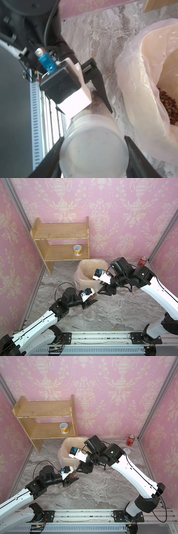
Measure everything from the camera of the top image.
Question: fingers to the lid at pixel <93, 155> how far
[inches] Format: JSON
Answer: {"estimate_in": 0.8}

